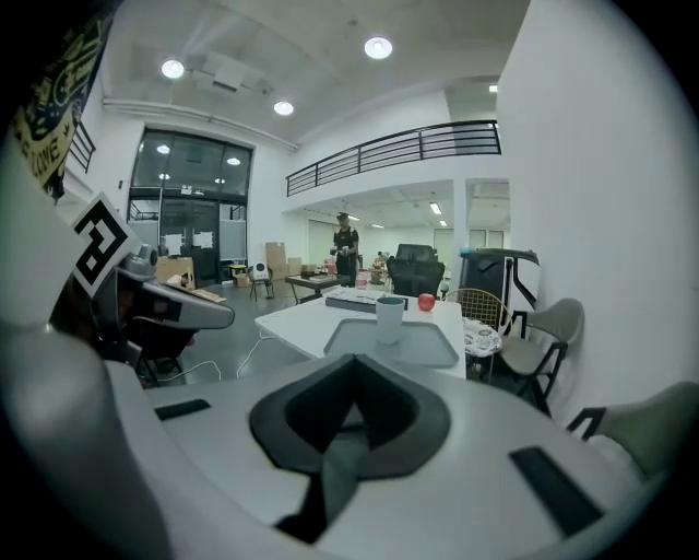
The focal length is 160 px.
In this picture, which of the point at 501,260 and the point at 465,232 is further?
the point at 465,232

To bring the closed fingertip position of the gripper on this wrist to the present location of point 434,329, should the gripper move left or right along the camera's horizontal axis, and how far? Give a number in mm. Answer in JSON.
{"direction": "right", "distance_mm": 275}

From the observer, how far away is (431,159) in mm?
2541

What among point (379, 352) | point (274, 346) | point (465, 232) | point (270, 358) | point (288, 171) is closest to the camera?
point (379, 352)

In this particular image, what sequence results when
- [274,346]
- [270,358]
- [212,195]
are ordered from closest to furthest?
[270,358] < [274,346] < [212,195]

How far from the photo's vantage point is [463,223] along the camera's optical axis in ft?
7.903

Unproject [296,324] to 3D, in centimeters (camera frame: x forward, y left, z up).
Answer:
(55.7, 20.8, -17.0)

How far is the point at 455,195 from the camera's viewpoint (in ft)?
7.855

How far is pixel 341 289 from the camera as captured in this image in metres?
0.892

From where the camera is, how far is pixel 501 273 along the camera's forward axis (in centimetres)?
103.8

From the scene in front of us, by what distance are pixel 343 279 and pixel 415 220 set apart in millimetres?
4224

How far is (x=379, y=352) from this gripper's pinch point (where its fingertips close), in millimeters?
333

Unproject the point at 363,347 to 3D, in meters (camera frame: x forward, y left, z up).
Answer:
(0.425, -0.022, -0.190)

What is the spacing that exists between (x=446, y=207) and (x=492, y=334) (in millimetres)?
4375

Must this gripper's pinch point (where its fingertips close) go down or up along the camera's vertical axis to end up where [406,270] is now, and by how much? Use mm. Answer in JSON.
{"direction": "up", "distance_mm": 106}

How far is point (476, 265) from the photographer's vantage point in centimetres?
117.9

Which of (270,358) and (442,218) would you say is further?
(442,218)

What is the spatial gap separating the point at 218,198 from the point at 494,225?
8633 mm

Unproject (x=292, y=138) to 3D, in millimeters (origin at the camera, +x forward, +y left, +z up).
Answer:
(4628, 2230, 4916)

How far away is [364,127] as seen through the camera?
3403 mm

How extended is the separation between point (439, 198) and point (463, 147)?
5.294 ft

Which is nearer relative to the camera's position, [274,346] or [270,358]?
[270,358]

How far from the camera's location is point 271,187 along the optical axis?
488.8 cm

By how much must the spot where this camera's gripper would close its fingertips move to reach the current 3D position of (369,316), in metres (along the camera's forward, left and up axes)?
(0.541, -0.066, -0.107)

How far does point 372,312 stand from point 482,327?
89.2 cm

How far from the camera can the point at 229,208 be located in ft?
13.724

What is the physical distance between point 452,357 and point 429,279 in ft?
3.600
